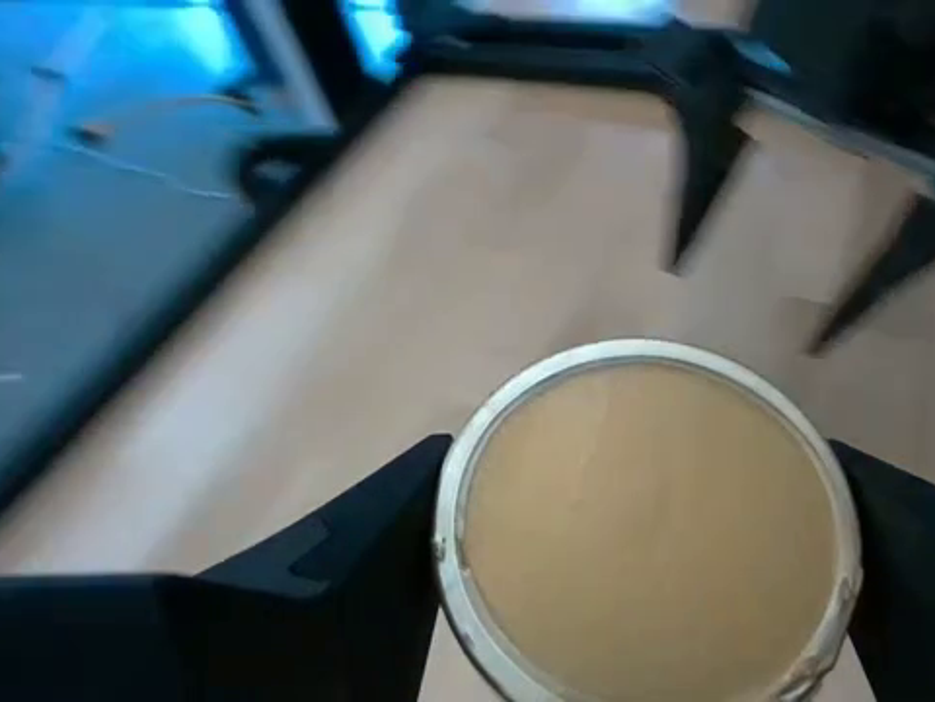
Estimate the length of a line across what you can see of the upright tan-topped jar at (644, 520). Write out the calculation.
Physical size: about 5.8 cm
Edge pixels: (435, 520), (858, 520)
Size in pixels = 858 - 435 = 423 px
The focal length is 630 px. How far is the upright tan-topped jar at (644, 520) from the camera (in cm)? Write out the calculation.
Distance from the camera = focal length * physical size / size in pixels = 630 * 5.8 / 423 = 8.6 cm
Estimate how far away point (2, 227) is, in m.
2.231
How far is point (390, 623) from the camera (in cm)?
7.5
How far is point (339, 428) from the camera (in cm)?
34.5
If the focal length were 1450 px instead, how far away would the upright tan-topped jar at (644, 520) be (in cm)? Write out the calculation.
Distance from the camera = focal length * physical size / size in pixels = 1450 * 5.8 / 423 = 19.9 cm
